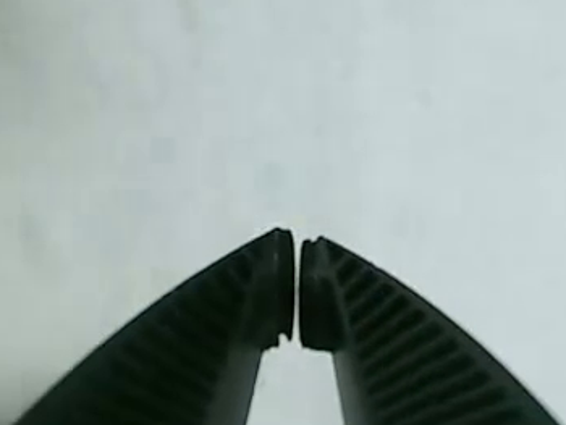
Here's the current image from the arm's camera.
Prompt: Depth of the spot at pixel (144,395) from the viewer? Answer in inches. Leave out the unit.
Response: 3.8

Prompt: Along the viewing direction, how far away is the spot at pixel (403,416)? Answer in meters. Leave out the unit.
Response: 0.095

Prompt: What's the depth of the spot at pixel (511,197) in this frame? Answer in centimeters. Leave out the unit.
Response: 26.8

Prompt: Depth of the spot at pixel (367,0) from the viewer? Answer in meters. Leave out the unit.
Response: 0.253

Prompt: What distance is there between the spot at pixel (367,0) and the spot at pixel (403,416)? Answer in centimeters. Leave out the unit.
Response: 18.8

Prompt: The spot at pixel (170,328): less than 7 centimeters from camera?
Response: Nope

